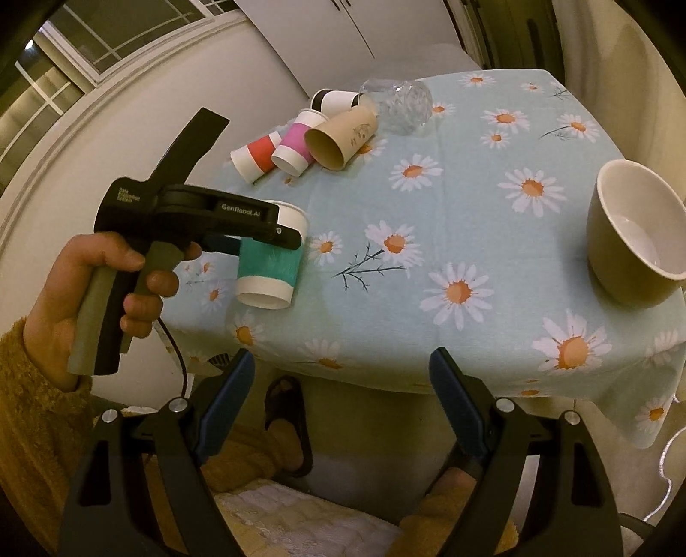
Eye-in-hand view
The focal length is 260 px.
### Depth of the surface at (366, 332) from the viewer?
Approx. 20.7 centimeters

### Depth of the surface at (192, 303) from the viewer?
Approx. 36.1 centimeters

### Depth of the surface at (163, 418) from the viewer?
Approx. 6.1 centimeters

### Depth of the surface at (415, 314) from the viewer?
Approx. 19.5 centimeters

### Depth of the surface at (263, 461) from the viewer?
Approx. 43.2 centimeters

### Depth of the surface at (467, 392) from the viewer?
Approx. 7.9 centimeters

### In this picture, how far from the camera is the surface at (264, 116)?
Approx. 111.7 centimeters

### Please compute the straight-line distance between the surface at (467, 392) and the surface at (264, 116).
Approx. 144.2 centimeters

